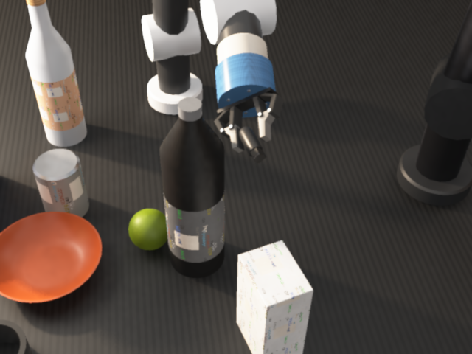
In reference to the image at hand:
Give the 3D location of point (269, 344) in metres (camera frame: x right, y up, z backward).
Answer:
(0.044, -0.222, -0.840)

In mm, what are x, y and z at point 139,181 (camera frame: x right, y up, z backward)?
(-175, -7, -1145)

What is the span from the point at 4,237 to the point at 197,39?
1.610ft

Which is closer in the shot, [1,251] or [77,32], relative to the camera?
[1,251]

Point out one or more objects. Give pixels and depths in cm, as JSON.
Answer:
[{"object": "bowl", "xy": [47, 256], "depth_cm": 101.7}, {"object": "bottle", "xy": [193, 192], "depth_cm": 85.8}]

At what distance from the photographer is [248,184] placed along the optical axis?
114.2 cm

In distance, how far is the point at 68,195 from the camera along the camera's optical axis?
102.4 centimetres

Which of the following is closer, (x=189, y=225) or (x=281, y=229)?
(x=189, y=225)

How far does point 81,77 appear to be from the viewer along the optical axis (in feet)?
4.473

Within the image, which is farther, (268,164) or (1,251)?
(268,164)

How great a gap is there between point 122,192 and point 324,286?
1.288ft

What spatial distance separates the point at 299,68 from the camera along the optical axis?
139.5cm

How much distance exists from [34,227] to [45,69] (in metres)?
0.269

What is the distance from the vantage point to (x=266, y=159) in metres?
1.188

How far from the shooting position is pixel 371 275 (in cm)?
100.3

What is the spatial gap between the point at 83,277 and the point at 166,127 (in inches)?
15.19

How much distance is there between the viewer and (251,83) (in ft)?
2.790

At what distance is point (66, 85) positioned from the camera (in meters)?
1.119
